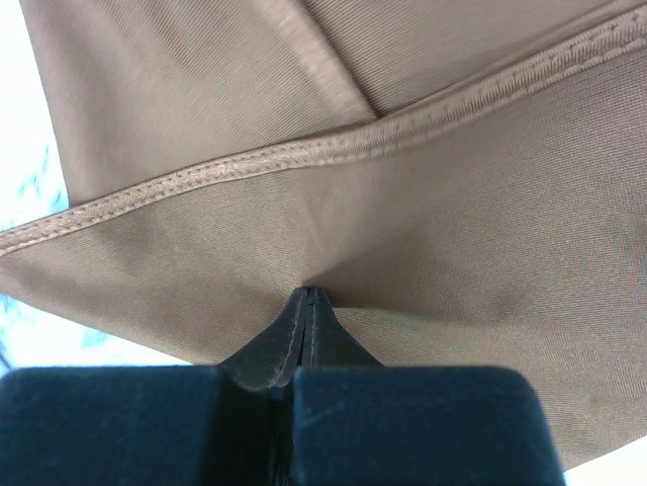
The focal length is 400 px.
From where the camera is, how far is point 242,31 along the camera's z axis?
4.27 inches

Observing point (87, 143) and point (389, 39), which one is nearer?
point (389, 39)

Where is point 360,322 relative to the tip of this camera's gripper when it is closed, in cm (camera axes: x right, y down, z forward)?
(1.9, 0.9, 0.1)

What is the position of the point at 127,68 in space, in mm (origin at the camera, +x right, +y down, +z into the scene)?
(-63, -56, 125)

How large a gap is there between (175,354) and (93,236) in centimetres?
6.7

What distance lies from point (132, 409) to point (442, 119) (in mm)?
96

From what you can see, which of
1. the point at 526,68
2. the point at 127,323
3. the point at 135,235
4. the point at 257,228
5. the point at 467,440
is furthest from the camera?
the point at 127,323

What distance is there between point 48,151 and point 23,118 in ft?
0.045

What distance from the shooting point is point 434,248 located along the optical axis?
0.123 meters

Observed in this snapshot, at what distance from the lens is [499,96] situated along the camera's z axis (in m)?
0.096

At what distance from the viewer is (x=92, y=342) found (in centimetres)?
24.4

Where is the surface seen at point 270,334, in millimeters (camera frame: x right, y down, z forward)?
(-14, 22, 99)

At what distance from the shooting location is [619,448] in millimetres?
143

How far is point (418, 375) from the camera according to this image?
3.4cm

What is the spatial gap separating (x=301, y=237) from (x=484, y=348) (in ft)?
0.243

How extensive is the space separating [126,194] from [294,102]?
82 millimetres

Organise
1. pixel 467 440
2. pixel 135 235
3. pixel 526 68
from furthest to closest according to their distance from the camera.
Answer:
pixel 135 235, pixel 526 68, pixel 467 440

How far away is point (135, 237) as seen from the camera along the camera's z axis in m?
0.166

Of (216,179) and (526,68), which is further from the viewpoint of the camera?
(216,179)

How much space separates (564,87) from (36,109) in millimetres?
173

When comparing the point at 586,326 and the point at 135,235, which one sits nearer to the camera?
the point at 586,326

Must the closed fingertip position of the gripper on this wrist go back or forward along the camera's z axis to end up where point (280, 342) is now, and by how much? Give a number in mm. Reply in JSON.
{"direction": "back", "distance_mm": 56}

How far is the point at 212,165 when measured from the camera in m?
0.135

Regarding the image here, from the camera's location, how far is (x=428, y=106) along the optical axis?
0.335ft

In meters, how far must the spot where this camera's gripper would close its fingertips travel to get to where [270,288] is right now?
0.017

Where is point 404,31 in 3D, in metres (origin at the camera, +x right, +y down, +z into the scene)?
(0.019, -0.052, 0.096)

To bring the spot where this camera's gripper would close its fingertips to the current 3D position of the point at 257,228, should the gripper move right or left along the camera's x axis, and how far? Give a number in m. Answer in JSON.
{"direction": "left", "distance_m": 0.019}
